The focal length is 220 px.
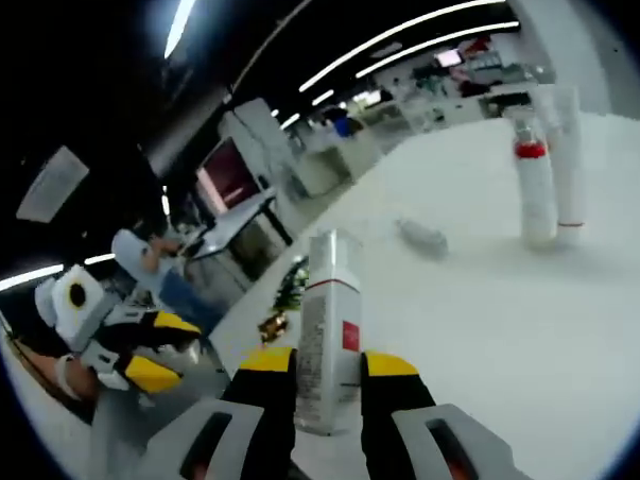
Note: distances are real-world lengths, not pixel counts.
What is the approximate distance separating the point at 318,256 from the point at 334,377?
0.227ft

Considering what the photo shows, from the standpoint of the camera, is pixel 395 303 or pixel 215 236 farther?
pixel 215 236

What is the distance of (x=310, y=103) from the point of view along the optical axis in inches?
169.64

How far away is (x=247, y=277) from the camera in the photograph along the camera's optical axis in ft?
5.909

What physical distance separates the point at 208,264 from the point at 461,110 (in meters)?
2.657

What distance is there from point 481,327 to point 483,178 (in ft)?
1.109

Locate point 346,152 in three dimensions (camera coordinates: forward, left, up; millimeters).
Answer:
(2770, -337, 1144)

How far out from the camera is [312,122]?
450.5cm

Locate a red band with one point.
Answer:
(531, 150)

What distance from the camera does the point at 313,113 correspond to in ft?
14.491

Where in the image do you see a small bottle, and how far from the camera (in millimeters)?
(424, 237), 292 millimeters

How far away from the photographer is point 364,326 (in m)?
0.259

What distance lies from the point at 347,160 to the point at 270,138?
2.024 m

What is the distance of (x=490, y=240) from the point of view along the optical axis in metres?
0.240

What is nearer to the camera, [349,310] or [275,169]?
[349,310]

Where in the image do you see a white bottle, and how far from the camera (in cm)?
(330, 301), 11.0 cm

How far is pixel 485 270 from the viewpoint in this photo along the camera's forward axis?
0.213 meters

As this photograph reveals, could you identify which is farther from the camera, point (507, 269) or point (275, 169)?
point (275, 169)

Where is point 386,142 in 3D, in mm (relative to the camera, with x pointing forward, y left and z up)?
(1869, -603, 897)

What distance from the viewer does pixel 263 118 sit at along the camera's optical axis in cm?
399.6
